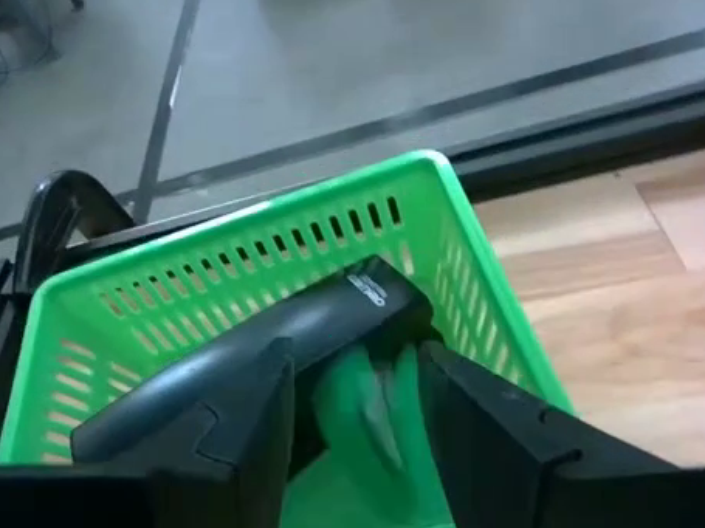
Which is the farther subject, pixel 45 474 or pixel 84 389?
pixel 84 389

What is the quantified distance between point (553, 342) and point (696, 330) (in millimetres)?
42

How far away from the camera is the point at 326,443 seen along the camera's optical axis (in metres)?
0.134

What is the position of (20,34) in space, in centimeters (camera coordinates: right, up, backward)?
(-170.0, 117.7, -243.7)

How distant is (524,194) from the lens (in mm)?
215

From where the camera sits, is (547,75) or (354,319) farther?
(547,75)

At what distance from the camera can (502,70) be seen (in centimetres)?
157.0

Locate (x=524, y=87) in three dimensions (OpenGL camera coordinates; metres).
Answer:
(0.496, 0.514, -1.512)

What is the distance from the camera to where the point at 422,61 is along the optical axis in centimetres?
169.4

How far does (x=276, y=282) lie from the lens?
0.564 ft

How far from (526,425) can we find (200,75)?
7.040ft

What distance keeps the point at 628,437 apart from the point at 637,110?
5.01 inches

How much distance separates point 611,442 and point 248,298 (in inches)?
5.13

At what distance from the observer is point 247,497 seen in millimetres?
64

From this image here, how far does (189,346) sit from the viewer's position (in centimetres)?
18.6

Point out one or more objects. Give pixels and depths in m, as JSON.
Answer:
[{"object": "green basket", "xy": [275, 256], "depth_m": 0.167}, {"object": "black stapler", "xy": [330, 319], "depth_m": 0.140}]

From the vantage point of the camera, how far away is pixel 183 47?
84.42 inches

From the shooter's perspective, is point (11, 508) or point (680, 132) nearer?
point (11, 508)
